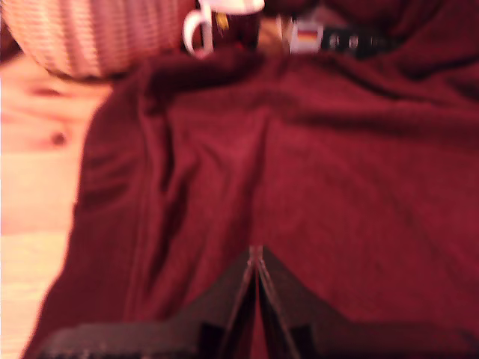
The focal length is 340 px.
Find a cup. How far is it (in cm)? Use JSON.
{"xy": [228, 22], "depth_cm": 39.9}
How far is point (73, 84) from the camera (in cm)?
40.3
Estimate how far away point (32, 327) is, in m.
0.209
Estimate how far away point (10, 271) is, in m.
0.235
